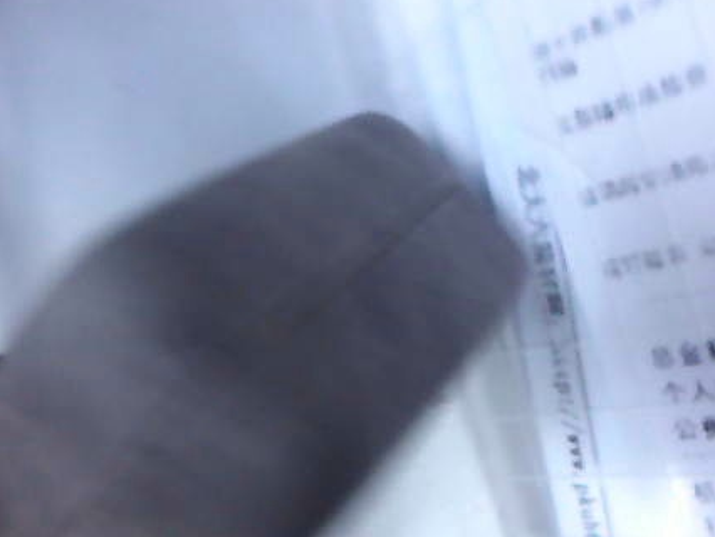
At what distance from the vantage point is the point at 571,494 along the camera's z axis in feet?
0.387

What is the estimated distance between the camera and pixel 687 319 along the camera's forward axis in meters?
0.101

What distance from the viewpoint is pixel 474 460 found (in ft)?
0.424

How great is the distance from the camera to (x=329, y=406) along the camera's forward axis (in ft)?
0.256

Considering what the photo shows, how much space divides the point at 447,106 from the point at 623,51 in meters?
0.027

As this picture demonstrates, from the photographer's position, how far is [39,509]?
0.070 meters

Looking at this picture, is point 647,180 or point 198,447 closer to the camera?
point 198,447

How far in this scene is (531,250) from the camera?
0.112 meters

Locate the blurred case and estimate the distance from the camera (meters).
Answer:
[197,411], 0.071 meters

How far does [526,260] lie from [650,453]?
0.032m

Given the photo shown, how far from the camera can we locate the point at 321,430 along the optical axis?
0.253 feet

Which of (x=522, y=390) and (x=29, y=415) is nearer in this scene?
(x=29, y=415)

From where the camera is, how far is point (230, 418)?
2.82 inches

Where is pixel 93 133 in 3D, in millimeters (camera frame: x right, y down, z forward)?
(-56, -29, 163)

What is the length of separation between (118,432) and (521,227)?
0.066 meters

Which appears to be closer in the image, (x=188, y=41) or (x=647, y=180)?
(x=647, y=180)

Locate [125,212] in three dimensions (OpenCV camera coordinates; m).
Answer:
(-0.050, -0.012, 0.163)

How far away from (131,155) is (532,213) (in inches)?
3.45
